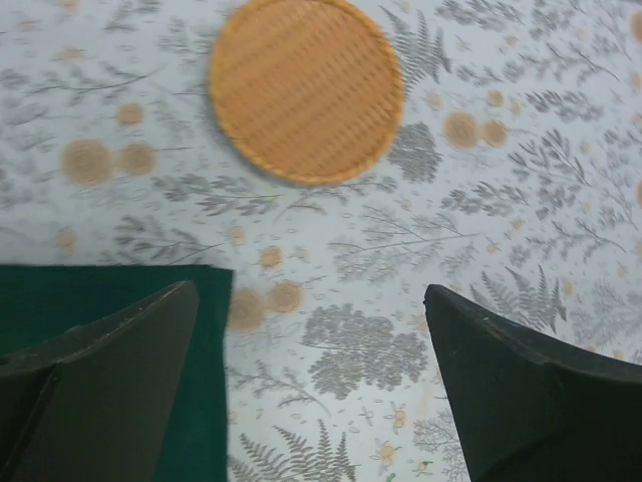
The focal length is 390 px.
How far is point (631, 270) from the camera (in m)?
0.456
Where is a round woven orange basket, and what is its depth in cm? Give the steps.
Position in the image: (306, 82)
Edges: (211, 92), (403, 92)
Span in the image = 403 - 211 = 192 px
Physical span ≈ 17.7 cm
Distance = focal length × physical span / span in the image = 390 × 17.7 / 192 = 36.0 cm
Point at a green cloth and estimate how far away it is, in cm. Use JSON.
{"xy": [45, 300], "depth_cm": 31.4}
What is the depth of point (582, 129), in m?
0.446
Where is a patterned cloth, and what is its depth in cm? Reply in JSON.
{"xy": [503, 198], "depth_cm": 41.9}
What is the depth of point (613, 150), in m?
0.456
